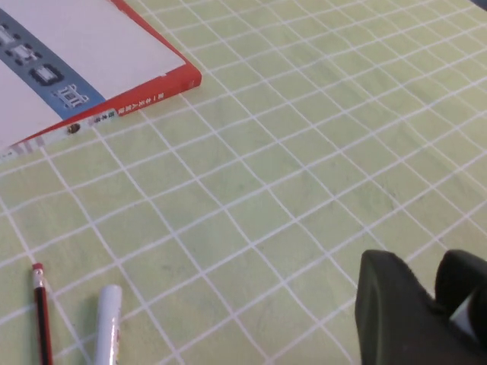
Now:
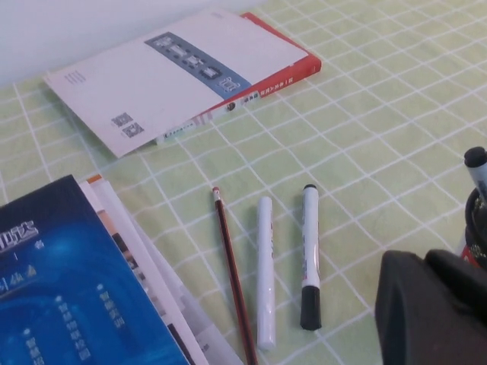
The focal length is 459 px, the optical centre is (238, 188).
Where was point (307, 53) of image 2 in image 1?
[183, 61]
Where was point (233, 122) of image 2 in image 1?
[76, 152]
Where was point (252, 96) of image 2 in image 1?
[106, 116]
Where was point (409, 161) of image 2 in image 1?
[302, 226]
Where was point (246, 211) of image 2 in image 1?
[82, 303]
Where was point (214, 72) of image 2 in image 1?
[51, 75]
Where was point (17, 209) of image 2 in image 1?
out of view
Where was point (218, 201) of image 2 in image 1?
[40, 289]
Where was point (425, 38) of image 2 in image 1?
[322, 55]
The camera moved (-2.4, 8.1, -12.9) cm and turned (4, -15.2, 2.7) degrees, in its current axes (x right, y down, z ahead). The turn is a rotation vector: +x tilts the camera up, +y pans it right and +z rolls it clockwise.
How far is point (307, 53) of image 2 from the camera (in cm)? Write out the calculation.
Same point in image 1: (183, 61)
Lens distortion: small
Corrected for the turn = (183, 61) rotated by (-4, 15.2, -2.7) degrees = (300, 95)
Shift in y = 95 - 53 = 42 px
Pixels from centre = 95 - 188 = -93 px
Depth = (focal length × move down - pixels from centre × move ahead) / shift = (459 × 8.1 - (-93) × (-12.9)) / 42 = (3717.9 - 1199.7) / 42 = 2518.2 / 42 = 60.0 cm
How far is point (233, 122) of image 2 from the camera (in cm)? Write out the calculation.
Same point in image 1: (76, 152)
Lens distortion: small
Corrected for the turn = (76, 152) rotated by (-4, 15.2, -2.7) degrees = (204, 190)
Shift in y = 190 - 122 = 68 px
Pixels from centre = 190 - 188 = 2 px
Depth = (focal length × move down - pixels from centre × move ahead) / shift = (459 × 8.1 - 2 × (-12.9)) / 68 = (3717.9 - (-25.8)) / 68 = 3743.7 / 68 = 55.1 cm
